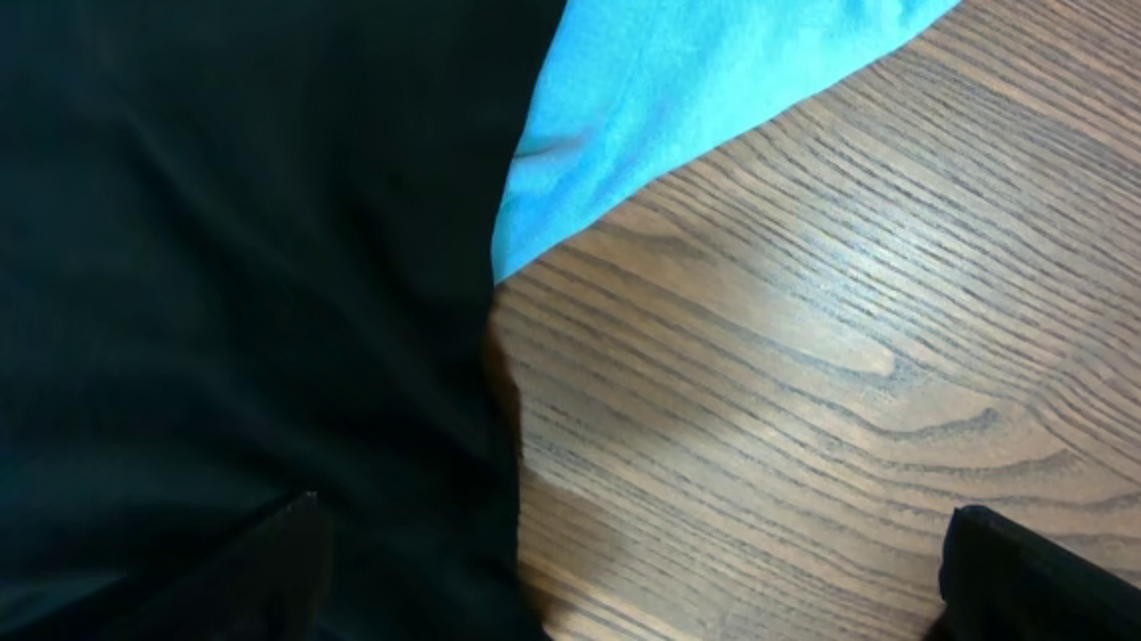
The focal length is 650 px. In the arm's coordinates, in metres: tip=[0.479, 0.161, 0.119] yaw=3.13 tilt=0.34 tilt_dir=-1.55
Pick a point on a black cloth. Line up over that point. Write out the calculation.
Black cloth: at (267, 88)
Spot straight below the gripper: (641, 357)
Offset right in the picture ≈ -0.112 m
Offset up in the picture ≈ 0.085 m
Picture right, in the arm's axes = (cos(yaw), sin(yaw)) = (cos(3.13), sin(3.13)) = (-1.000, 0.012)
Picture up, in the arm's axes = (-sin(yaw), cos(yaw)) = (-0.012, -1.000)
Move = offset right × picture right + offset up × picture up = -0.112 × (-1.000, 0.012) + 0.085 × (-0.012, -1.000) = (0.111, -0.086) m
Target = tip + move = (0.479, 0.161) + (0.111, -0.086) = (0.590, 0.075) m
Length of the move = √(0.111² + (-0.086)²) = 0.140 m
Lined up already (within 0.02 m)? 0.140 ≥ 0.02, so no
